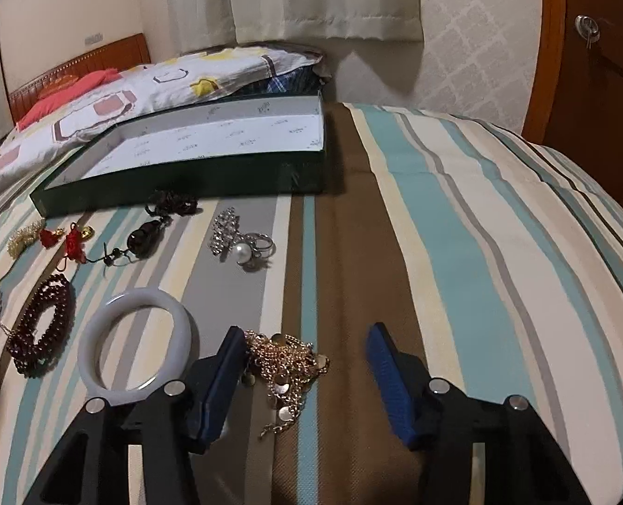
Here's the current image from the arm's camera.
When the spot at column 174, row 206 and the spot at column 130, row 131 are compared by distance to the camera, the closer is the spot at column 174, row 206.
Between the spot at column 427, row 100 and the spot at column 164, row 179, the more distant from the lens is the spot at column 427, row 100.
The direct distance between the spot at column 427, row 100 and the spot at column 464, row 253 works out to 80.9 centimetres.
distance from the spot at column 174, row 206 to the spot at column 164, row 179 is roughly 2.5 centimetres
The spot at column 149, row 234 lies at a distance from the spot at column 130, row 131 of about 32.0 centimetres.
